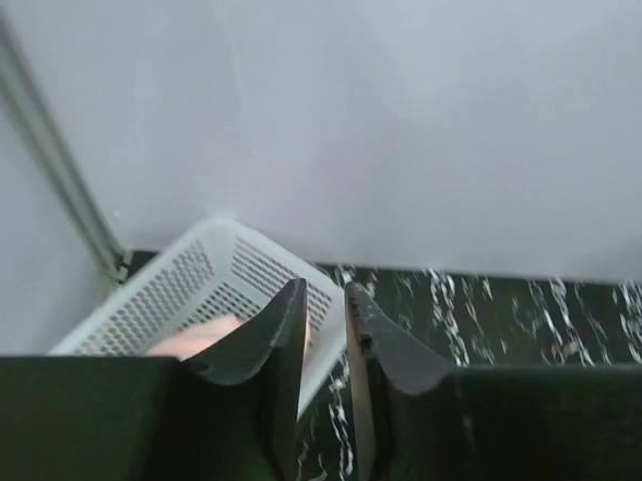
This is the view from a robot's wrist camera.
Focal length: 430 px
Check if the spot at pixel (x=244, y=204) is closer to camera than the spot at pixel (x=287, y=25).
A) Yes
B) No
B
How far do you reckon the spot at pixel (x=244, y=204) is from the spot at pixel (x=278, y=137)?
A) 6.5 cm
B) 13.5 cm
B
What's the distance to the spot at pixel (x=278, y=137) from the camera position?
A) 93.9 cm
B) 48.5 cm
C) 181.7 cm
B
Distance from camera: which is greater, the spot at pixel (x=413, y=332) or the spot at pixel (x=133, y=166)?
A) the spot at pixel (x=413, y=332)
B) the spot at pixel (x=133, y=166)
B
